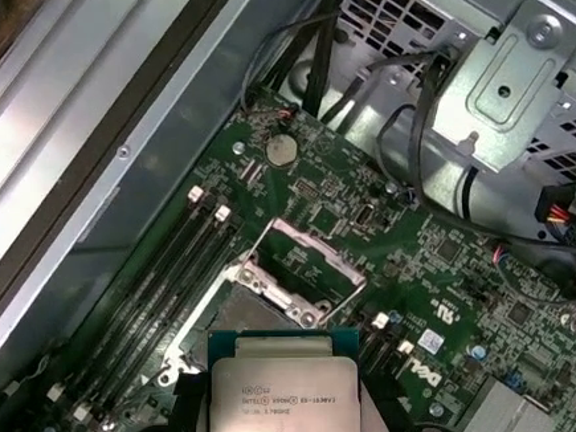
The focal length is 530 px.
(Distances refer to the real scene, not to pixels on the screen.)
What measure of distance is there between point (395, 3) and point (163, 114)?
0.160 m

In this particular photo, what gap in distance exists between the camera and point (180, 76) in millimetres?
187

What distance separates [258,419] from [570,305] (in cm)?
26.6

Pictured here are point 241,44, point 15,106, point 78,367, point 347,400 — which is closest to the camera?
point 347,400

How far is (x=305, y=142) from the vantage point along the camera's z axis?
0.338 meters

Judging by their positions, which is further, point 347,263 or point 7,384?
point 347,263

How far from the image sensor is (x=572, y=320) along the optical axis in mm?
340

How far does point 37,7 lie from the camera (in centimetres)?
34.5

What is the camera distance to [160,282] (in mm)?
330

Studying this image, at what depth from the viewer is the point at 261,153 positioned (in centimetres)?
33.7

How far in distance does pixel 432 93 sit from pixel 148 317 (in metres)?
0.212

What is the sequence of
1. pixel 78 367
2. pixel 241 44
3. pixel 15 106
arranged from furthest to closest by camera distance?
pixel 15 106
pixel 78 367
pixel 241 44

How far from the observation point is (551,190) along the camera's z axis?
302mm

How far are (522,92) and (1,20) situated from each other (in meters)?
0.329

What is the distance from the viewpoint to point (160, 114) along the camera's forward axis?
18.7 cm

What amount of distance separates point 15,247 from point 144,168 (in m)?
0.078

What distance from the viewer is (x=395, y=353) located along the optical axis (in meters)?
0.334

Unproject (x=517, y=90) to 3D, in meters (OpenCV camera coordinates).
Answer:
(0.112, -0.061, 0.260)

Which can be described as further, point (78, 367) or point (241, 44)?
point (78, 367)

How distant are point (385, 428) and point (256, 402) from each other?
41 millimetres

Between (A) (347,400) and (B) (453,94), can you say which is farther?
(B) (453,94)

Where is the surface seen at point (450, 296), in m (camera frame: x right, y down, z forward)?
(0.102, 0.050, 0.339)

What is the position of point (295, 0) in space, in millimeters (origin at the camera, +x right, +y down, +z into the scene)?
(5, -127, 303)
